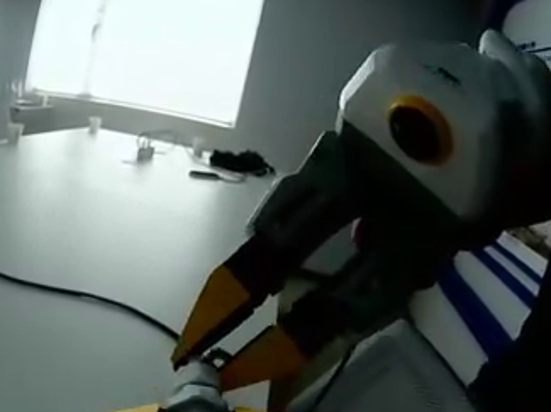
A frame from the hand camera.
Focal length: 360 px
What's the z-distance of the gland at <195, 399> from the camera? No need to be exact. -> Roughly 4 inches.
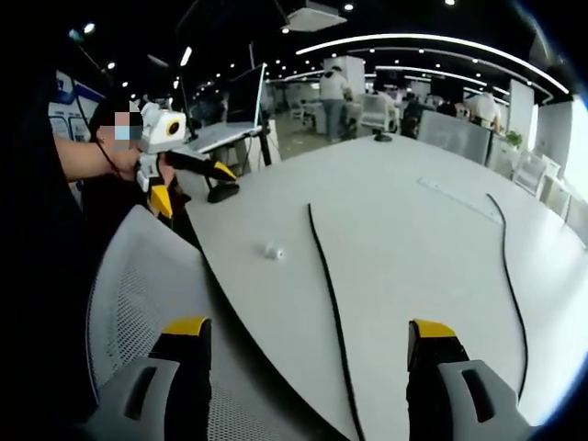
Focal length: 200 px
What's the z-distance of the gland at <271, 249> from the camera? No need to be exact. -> Roughly 14 inches.
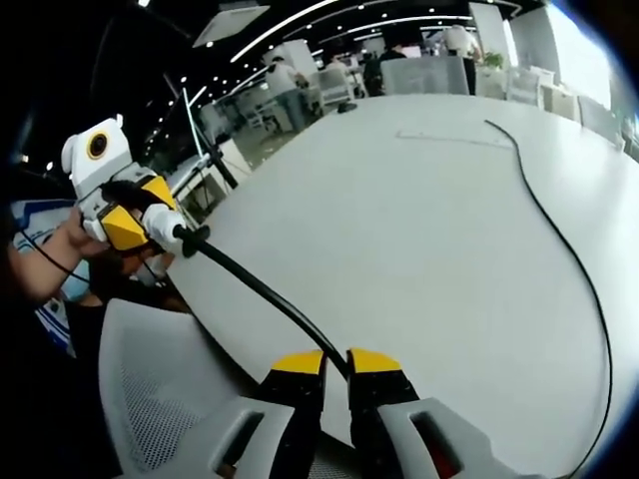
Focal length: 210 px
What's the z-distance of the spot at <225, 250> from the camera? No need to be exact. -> Roughly 16 inches.
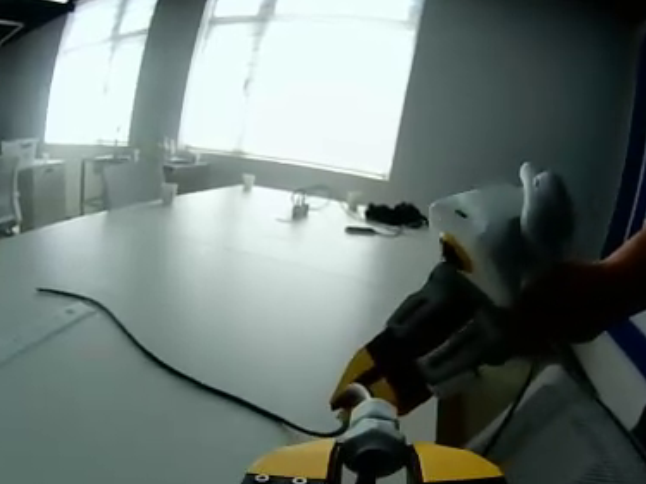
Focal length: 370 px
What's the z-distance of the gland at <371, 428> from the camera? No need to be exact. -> Roughly 4 inches.
